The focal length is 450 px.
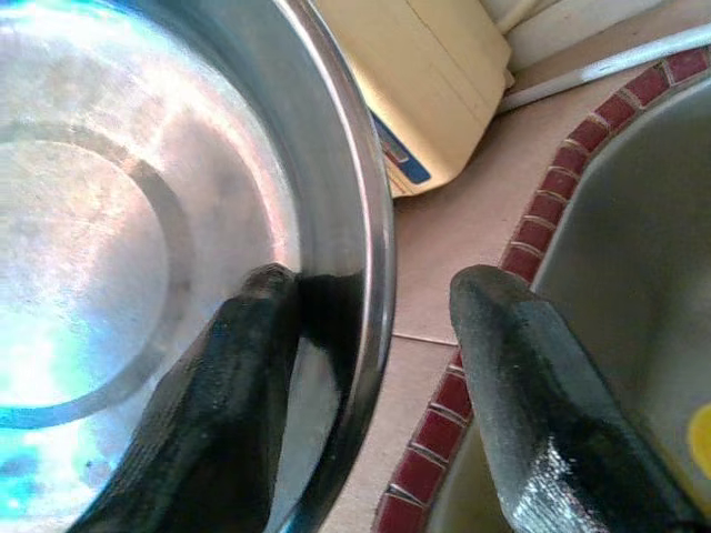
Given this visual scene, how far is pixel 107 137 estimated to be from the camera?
0.401ft

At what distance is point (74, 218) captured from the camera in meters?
0.12

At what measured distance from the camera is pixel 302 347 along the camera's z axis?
99 millimetres

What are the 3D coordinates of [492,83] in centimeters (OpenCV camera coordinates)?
(9.7, -12.2, 30.5)

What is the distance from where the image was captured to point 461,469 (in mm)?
188

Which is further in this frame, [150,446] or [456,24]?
[456,24]

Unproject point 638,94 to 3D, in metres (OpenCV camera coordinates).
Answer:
(0.161, -0.093, 0.246)

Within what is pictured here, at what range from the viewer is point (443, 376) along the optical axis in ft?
0.70

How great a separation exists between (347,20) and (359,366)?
0.746 ft

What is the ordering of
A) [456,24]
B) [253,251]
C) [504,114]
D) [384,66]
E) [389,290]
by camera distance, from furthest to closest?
[504,114] → [456,24] → [384,66] → [253,251] → [389,290]

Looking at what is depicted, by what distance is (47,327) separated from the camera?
116 millimetres

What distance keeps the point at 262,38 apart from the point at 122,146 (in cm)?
5.8

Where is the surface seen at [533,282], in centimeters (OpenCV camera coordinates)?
(9.3, 1.2, 22.5)

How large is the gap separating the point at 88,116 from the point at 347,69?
8.4 cm

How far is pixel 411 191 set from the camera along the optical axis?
0.31 meters

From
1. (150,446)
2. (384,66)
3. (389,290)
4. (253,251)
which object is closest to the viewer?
(150,446)

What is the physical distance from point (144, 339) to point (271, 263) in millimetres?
43

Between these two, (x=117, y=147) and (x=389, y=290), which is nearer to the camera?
(x=389, y=290)

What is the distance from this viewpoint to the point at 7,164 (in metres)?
0.12

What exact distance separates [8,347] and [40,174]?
0.153 ft

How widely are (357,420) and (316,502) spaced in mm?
16

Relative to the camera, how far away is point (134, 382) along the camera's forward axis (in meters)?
0.12

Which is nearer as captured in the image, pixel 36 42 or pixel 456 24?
pixel 36 42
